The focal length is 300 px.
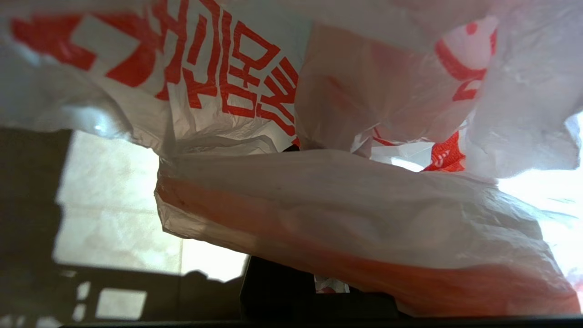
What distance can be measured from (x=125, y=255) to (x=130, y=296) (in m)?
0.089

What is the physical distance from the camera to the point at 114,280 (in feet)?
1.542

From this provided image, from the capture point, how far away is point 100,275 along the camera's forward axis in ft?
1.510

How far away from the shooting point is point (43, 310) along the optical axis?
47.6 cm

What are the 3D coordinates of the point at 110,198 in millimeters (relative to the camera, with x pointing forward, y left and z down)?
(400, 244, 42)

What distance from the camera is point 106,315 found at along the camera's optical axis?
1.643 ft

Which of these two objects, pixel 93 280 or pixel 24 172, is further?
pixel 93 280

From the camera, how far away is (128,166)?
382 millimetres

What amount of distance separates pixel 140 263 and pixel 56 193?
0.155 metres

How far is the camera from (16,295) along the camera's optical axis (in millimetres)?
455

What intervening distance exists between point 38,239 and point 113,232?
0.327 feet

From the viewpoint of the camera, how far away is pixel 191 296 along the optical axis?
20.01 inches

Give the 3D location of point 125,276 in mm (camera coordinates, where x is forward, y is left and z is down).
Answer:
(468, 263, 172)

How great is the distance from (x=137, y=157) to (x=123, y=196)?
0.212ft

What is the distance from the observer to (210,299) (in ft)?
1.698

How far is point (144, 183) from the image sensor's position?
0.398m

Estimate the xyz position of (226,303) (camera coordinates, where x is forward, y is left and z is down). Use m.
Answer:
(0.526, 0.116, 0.241)

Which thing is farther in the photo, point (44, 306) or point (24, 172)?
point (44, 306)

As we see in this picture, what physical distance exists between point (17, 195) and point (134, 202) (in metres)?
0.139

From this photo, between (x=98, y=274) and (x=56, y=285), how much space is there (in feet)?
0.214
